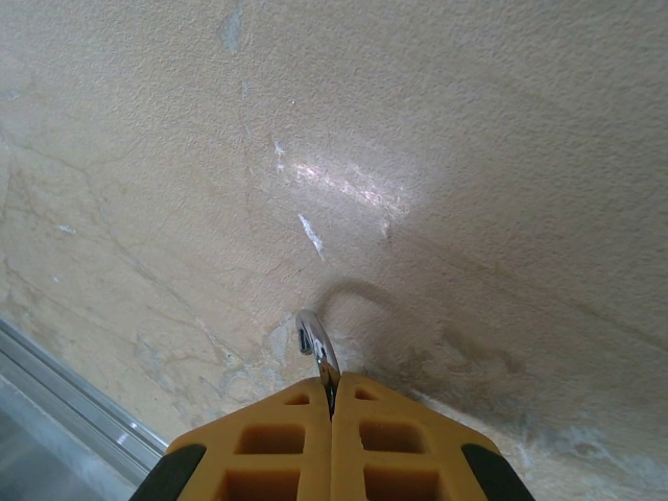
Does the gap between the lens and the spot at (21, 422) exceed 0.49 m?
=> no
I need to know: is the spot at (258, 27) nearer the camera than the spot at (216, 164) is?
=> yes
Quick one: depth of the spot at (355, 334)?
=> 0.100 m
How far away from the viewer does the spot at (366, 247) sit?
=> 0.087 m
